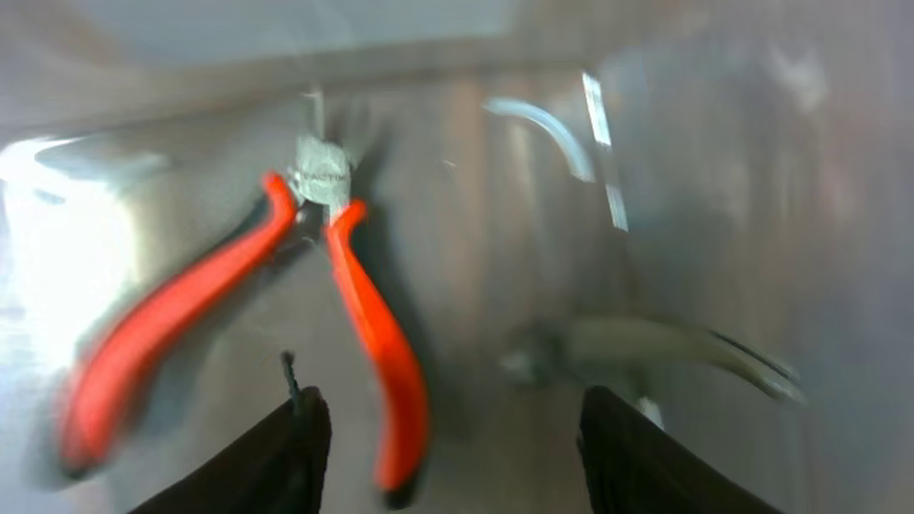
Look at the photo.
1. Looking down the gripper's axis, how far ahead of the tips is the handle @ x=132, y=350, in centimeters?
About 2.1 cm, forward only.
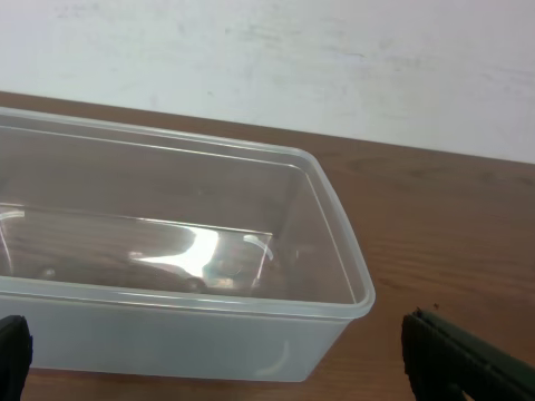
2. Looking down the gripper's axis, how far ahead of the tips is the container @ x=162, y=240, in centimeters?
About 23.4 cm, forward only.
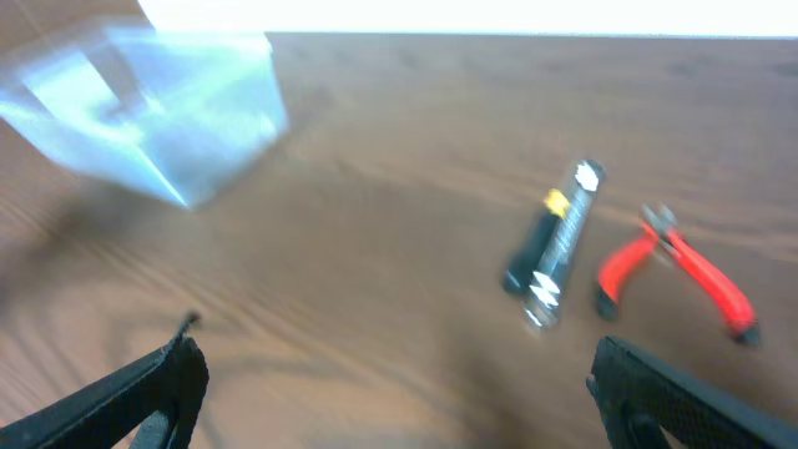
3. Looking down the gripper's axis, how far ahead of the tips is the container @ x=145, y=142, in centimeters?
About 26.1 cm, forward only.
